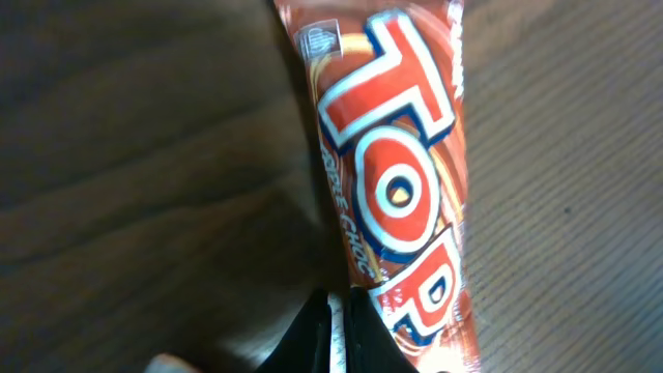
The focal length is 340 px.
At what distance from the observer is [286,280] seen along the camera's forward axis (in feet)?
0.333

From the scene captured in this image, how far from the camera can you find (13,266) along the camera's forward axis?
0.084m

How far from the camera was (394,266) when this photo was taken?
82mm

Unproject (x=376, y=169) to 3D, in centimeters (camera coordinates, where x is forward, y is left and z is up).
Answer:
(7.9, -1.0, 0.4)

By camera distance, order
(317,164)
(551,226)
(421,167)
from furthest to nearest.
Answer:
(551,226) → (317,164) → (421,167)

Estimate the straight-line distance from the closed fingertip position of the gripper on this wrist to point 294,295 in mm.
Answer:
13

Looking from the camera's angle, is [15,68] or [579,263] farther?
[579,263]

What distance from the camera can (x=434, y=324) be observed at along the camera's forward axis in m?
0.091

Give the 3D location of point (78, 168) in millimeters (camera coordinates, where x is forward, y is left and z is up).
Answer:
(86, 66, 5)

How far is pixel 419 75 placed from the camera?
0.079 meters

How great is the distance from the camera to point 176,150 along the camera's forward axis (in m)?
0.091

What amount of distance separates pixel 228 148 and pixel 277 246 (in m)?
0.032

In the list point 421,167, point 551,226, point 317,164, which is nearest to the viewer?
point 421,167

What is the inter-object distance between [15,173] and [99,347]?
50 millimetres

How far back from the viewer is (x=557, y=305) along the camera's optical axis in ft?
0.425

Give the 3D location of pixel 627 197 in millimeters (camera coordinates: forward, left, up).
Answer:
(135, -119, -4)

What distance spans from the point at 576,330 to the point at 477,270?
5.6 centimetres

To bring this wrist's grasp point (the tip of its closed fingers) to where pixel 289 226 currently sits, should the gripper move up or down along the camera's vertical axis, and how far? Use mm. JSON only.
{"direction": "up", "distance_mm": 22}

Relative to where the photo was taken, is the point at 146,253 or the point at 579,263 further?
the point at 579,263

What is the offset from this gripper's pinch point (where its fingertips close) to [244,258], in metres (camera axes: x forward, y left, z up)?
(0.003, 0.025, 0.013)

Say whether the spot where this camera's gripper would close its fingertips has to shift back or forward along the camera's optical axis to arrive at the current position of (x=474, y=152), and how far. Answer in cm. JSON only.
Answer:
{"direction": "forward", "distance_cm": 2.0}

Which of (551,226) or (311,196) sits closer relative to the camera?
(311,196)

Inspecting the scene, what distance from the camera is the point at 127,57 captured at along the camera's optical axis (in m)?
0.087

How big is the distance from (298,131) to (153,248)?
0.052 meters

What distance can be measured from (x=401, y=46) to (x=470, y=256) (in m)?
0.077

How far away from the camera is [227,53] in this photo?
9.3cm

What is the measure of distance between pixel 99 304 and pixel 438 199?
93 mm
